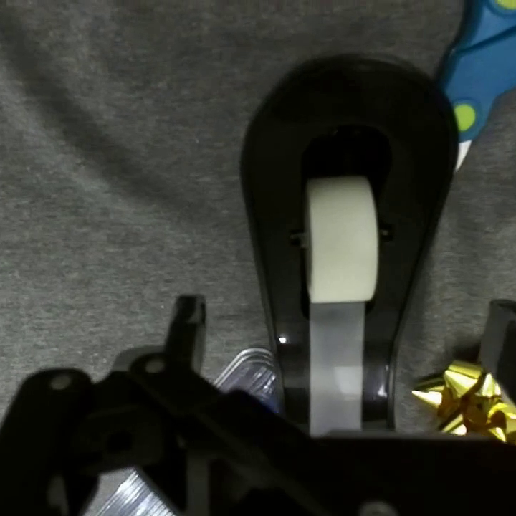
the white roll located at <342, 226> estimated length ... 4.0 cm.
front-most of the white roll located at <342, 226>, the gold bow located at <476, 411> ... The white roll.
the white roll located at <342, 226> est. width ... 2.1 cm.
